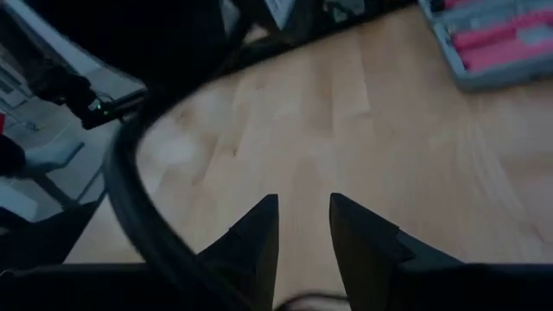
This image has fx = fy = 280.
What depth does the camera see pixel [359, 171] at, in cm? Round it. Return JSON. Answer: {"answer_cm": 26}
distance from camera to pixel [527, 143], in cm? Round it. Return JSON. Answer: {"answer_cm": 21}
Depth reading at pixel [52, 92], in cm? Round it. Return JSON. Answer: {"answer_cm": 65}
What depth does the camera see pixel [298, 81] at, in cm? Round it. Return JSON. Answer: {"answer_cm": 42}
